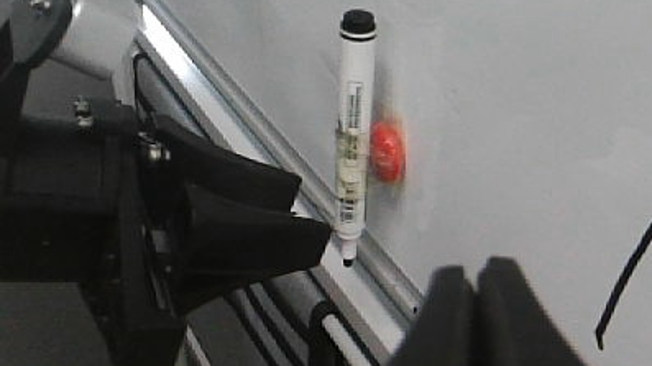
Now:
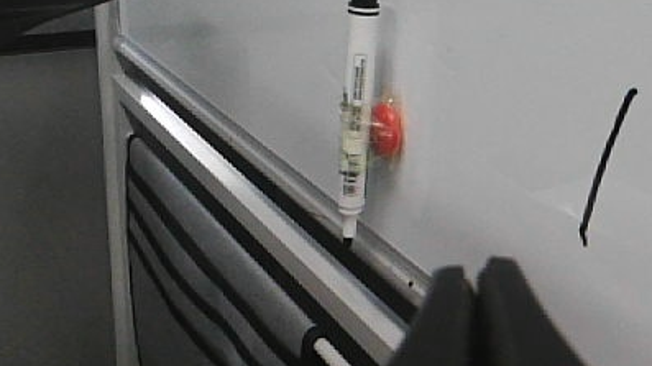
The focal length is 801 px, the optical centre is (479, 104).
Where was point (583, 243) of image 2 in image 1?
[599, 346]
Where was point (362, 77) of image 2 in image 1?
[357, 106]
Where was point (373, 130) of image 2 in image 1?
[372, 158]
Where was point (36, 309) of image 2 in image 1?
hidden
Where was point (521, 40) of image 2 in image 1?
[536, 111]
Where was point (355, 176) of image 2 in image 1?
[353, 203]
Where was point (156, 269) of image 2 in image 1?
hidden
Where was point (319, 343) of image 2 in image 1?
[328, 319]
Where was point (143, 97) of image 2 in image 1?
[144, 24]
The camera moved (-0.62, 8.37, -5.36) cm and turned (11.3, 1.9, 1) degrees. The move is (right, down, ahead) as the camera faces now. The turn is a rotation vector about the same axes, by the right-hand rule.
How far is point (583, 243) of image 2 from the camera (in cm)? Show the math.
Same point in image 1: (599, 346)
Lens distortion: small
With the camera's turn undone = (599, 346) rotated by (-11.3, -1.9, -1) degrees = (587, 528)
Parallax in y = 528 − 243 = 285 px
Pixels from centre = 528 − 104 = 424 px
Depth = (focal length × move down − pixels from centre × move ahead) / parallax = (801 × 8.37 − 424 × (-5.36)) / 285 = (6704.37 − (-2272.64)) / 285 = 8977.01 / 285 = 31.5 cm
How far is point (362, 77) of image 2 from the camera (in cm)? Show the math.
Same point in image 1: (357, 106)
Lens distortion: small
With the camera's turn undone = (357, 106) rotated by (-11.3, -1.9, -1) degrees = (328, 269)
Parallax in y = 269 − 77 = 192 px
Pixels from centre = 269 − 104 = 165 px
Depth = (focal length × move down − pixels from centre × move ahead) / parallax = (801 × 8.37 − 165 × (-5.36)) / 192 = (6704.37 − (-884.4)) / 192 = 7588.77 / 192 = 39.5 cm
